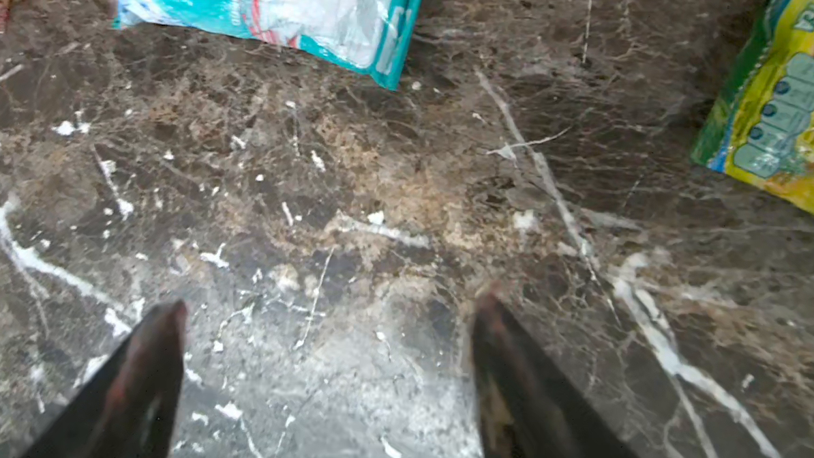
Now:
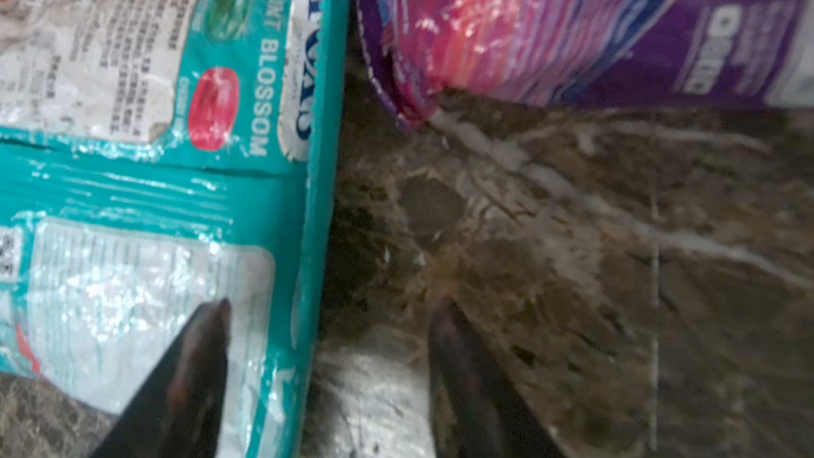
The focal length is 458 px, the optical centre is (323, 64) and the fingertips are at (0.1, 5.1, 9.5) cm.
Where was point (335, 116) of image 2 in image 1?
out of view
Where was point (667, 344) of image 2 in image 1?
out of view
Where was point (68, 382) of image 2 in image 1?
[278, 5]
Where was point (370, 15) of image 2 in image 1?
out of view
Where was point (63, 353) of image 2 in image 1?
out of view
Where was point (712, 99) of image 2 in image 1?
out of view
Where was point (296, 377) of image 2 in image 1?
[407, 10]
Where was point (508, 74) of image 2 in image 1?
out of view
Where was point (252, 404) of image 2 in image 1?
[380, 24]
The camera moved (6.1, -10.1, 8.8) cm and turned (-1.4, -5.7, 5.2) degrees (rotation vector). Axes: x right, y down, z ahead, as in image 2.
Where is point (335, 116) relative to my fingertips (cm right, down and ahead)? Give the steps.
In image 1: out of view, so can't triangulate
Estimated depth ≈ 10.8 cm
Right of the camera = (x − centre x) × depth ÷ focal length = (335 − 323) × 10.8 ÷ 458 = 0.3 cm
Down from the camera = (y − centre y) × depth ÷ focal length = (116 − 64) × 10.8 ÷ 458 = 1.2 cm
Offset = (right, down, depth) − fingertips = (0.3, 1.2, 10.8) − (0.1, 5.1, 9.5) = (0.2, -3.9, 1.3) cm
If I closed now, would that point be between the fingertips? no
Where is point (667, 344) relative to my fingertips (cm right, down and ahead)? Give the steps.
In image 1: out of view, so can't triangulate
Estimated depth ≈ 9.6 cm
Right of the camera ≈ 7.2 cm
Down from the camera ≈ 5.5 cm
Offset = (right, down, depth) − fingertips = (7.2, 5.5, 9.6) − (0.1, 5.1, 9.5) = (7.1, 0.4, 0.1) cm
If I closed now, would that point be between the fingertips? no
